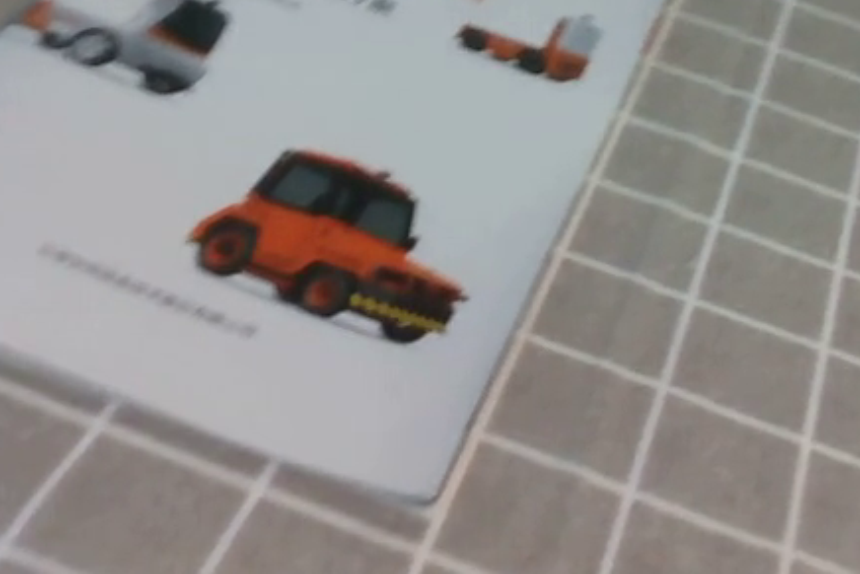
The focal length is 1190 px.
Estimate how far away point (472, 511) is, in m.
0.339
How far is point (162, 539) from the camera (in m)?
0.315
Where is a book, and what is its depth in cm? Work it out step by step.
Position in the image: (285, 141)
Opposite edges: (12, 23), (554, 240)
Apparent size = sqrt((554 - 12)^2 + (240 - 23)^2) = 584 px
Physical size ≈ 21.2 cm
Distance from the camera = focal length * physical size / apparent size = 1190 * 21.2 / 584 = 43.2 cm
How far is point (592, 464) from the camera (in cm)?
35.9
